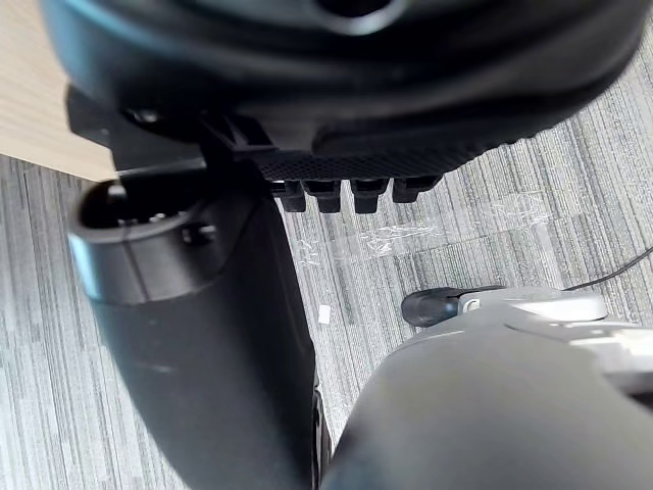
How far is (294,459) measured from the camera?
2.88 inches

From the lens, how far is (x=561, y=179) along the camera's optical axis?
536 millimetres

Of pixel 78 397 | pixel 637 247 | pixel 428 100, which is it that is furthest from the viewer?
pixel 78 397

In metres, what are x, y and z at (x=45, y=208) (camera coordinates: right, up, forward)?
(-0.787, 0.114, 0.842)

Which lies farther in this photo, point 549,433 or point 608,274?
point 608,274

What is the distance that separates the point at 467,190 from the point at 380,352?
347 millimetres

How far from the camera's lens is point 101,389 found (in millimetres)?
769

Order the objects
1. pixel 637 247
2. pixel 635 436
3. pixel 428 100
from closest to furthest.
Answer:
1. pixel 428 100
2. pixel 635 436
3. pixel 637 247

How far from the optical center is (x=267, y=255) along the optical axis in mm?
64

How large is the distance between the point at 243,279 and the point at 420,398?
81mm

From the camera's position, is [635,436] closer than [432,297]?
Yes

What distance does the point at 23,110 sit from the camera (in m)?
0.363

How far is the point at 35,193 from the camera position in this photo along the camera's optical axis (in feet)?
2.808

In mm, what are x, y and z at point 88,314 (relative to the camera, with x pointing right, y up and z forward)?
(-620, -165, 785)

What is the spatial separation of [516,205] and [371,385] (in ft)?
1.795

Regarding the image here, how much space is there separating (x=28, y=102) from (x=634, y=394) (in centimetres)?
58.9

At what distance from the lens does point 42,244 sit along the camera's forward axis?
0.841 m

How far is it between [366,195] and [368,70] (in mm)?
74

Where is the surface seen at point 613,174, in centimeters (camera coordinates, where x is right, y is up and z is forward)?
(47.6, 12.8, 51.6)

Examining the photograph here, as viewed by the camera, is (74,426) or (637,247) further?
(74,426)

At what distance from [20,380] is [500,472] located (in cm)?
124.3

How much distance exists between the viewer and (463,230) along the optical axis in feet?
1.874

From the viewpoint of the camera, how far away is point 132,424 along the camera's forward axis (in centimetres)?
74.1
